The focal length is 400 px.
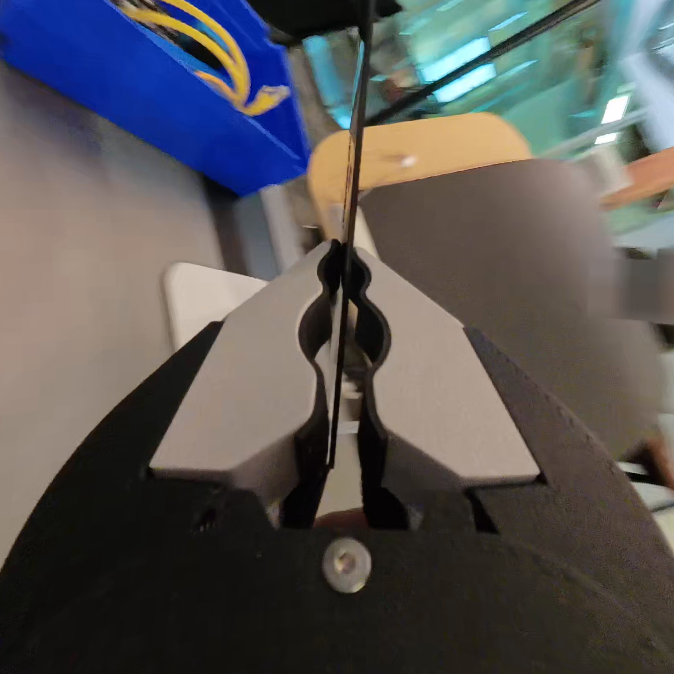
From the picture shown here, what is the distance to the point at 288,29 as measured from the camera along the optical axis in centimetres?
121.0

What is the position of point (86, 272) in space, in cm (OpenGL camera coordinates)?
(-18.3, 5.0, -29.4)

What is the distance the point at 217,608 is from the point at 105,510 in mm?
24

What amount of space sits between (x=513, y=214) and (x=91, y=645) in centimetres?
40.0

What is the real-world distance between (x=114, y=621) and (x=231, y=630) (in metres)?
0.013

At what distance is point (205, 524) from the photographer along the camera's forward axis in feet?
0.205

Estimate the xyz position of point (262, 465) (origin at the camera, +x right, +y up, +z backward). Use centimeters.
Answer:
(-1.2, -2.0, -6.9)

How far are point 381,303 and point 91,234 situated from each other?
0.293 meters

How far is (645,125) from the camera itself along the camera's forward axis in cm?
319.8

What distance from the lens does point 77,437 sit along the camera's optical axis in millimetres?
264

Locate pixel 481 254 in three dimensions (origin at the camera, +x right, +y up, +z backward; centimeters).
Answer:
(12.7, 7.5, -34.5)

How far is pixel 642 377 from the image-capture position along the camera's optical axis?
413mm

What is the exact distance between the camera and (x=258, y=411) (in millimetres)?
76

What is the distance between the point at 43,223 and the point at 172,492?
295 millimetres

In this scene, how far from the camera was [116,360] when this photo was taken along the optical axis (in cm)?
29.9

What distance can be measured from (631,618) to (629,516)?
0.016m

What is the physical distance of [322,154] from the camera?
1.018 ft

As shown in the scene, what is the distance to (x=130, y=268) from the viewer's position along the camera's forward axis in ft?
1.075
